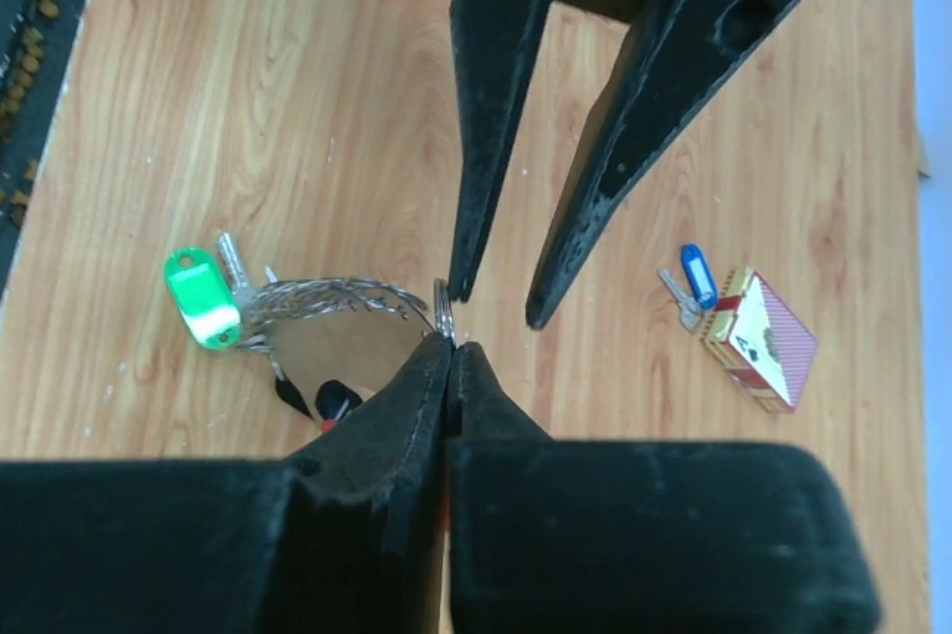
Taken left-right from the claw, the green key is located 0.114 m left.
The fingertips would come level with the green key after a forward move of 0.085 m.
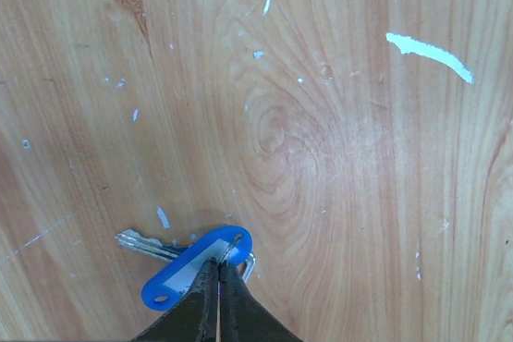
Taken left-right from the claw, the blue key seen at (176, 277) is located 0.017 m left.
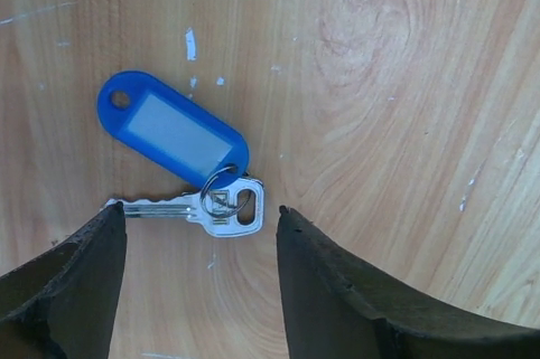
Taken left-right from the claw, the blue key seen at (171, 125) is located 0.008 m left.
